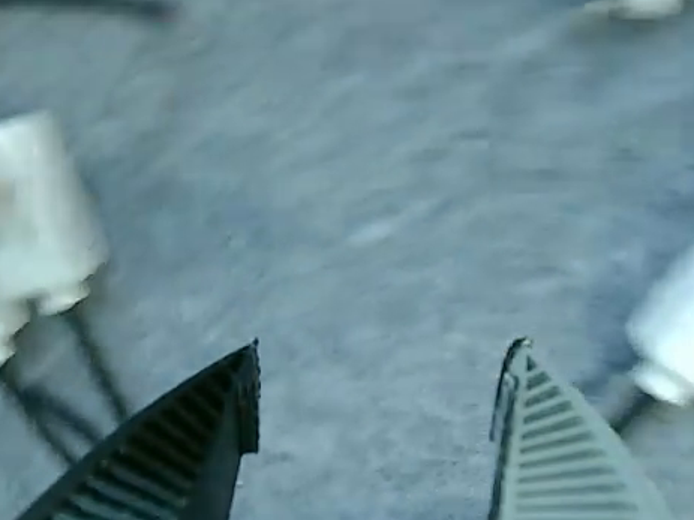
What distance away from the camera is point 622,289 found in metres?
0.194

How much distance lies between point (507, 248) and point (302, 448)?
9.3 cm

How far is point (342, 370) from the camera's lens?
0.690ft

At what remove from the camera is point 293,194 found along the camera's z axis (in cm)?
19.5

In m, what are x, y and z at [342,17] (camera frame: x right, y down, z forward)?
(-0.001, -0.063, 0.178)

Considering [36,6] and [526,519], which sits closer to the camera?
[526,519]

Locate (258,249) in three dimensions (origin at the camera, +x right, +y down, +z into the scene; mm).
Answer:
(-27, -3, 202)

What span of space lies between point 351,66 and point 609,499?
0.418ft

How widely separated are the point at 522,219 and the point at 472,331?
0.036 metres

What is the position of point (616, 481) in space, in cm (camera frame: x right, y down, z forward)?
(3.6, 3.0, 9.4)

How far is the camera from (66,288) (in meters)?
0.211

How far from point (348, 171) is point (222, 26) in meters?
0.052

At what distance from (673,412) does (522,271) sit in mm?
61

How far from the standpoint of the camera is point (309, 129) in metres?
0.189

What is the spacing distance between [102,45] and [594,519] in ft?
0.550

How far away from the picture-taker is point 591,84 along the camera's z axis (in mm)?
178

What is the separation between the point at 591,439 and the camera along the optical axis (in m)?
0.103

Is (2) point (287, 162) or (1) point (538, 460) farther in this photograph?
(2) point (287, 162)

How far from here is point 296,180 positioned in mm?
194

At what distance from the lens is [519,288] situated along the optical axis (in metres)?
0.195
